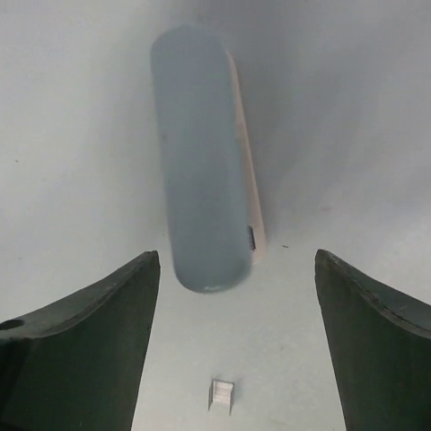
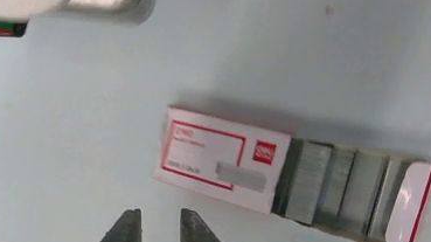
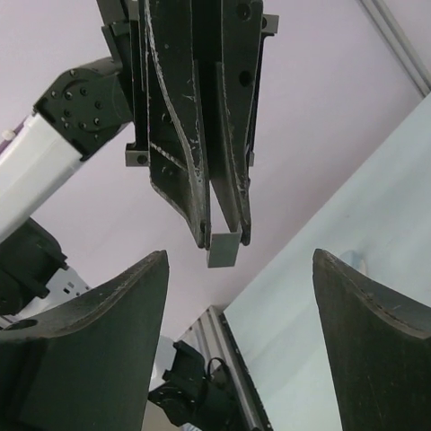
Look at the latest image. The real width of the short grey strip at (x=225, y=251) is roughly 13 mm.
